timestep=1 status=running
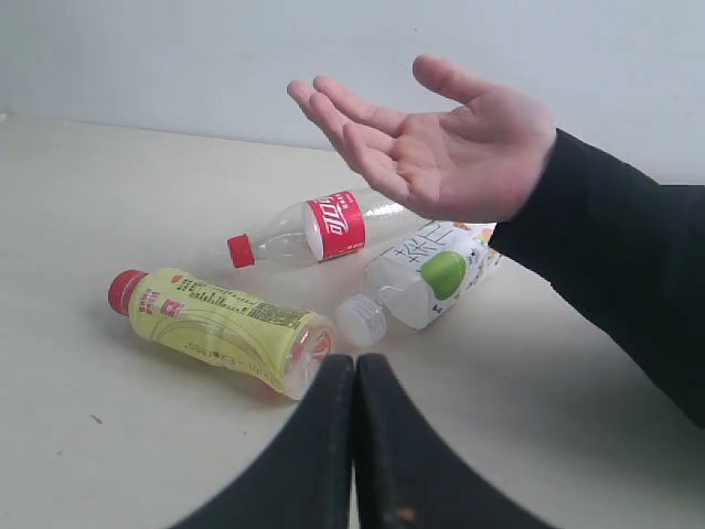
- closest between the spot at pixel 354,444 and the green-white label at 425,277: the spot at pixel 354,444
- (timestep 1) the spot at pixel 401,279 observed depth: 0.443 m
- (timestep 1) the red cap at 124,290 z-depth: 0.462 m
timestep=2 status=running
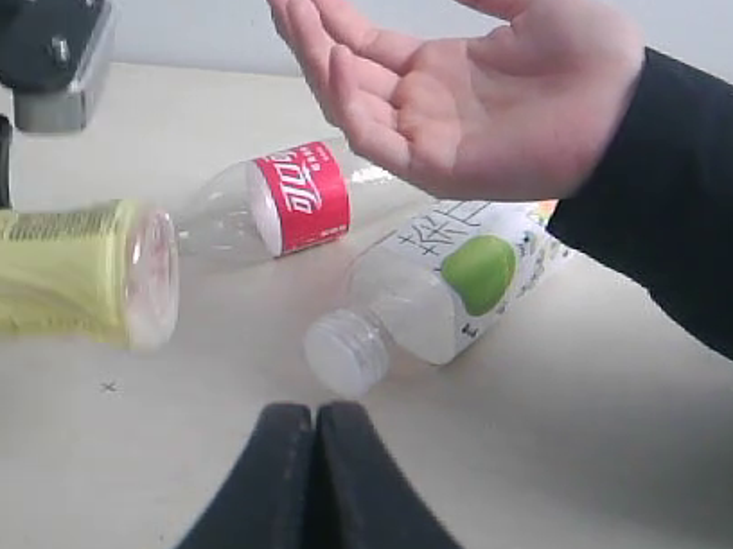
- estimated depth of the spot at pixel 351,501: 0.091 m
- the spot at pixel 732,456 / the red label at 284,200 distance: 0.273 m
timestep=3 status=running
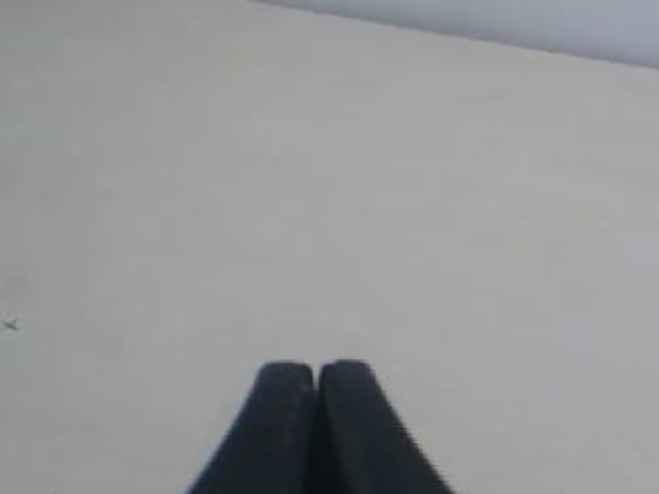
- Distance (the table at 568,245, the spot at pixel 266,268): 0.167 m
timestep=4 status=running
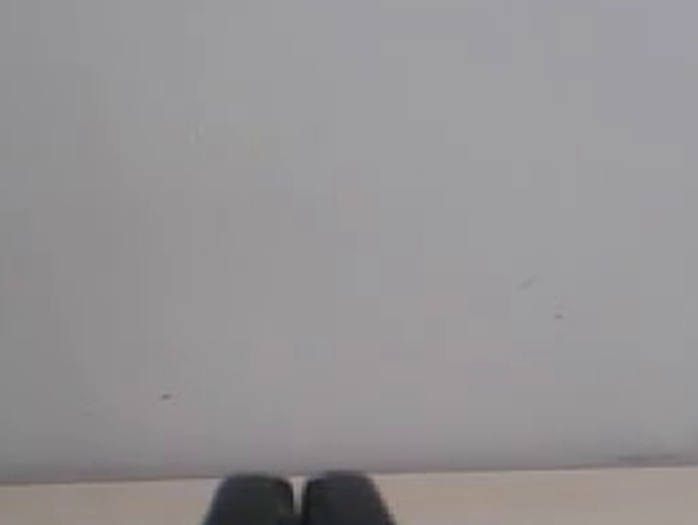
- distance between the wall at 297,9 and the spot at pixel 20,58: 0.146 m
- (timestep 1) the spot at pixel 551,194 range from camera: 0.300 m
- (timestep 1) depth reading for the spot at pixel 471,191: 0.309 m
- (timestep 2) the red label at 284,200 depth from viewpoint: 0.533 m
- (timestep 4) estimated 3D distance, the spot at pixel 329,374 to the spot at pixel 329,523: 0.637 m
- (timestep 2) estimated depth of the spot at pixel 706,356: 0.480 m
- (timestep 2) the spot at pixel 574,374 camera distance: 0.472 m
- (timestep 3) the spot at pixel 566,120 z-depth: 0.641 m
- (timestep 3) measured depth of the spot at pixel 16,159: 0.585 m
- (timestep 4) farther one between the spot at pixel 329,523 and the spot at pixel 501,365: the spot at pixel 501,365
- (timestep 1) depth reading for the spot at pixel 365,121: 0.345 m
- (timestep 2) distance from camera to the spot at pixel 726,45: 0.683 m
